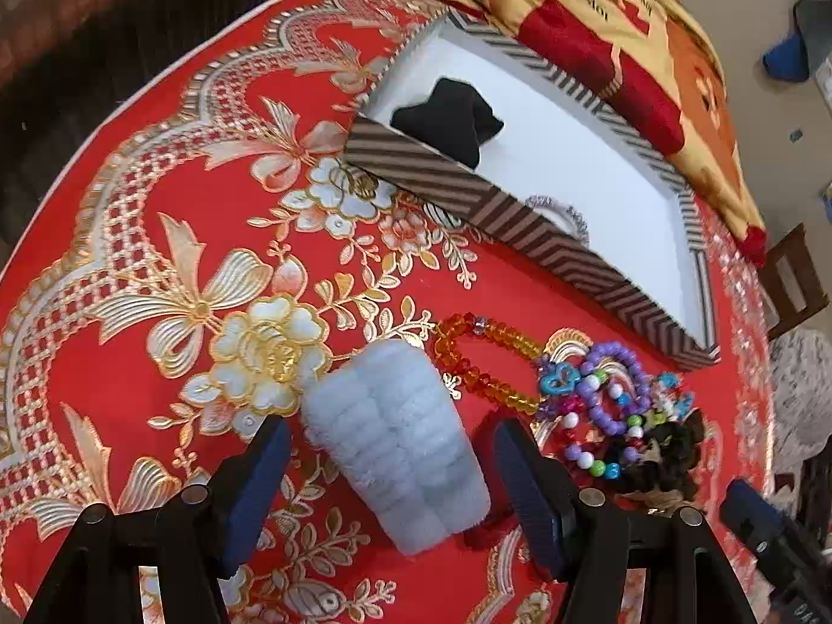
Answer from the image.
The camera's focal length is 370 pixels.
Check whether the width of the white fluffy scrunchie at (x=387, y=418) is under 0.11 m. yes
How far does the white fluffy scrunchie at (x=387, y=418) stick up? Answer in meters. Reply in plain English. It's 0.042 m tall.
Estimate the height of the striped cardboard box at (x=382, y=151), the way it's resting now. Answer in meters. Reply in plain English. It stands 0.032 m high.
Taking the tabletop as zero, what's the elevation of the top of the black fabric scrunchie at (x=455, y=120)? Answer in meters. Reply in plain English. Its top is 0.047 m up.
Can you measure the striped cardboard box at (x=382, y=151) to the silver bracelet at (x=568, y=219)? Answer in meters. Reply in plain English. Looks like 0.143 m.
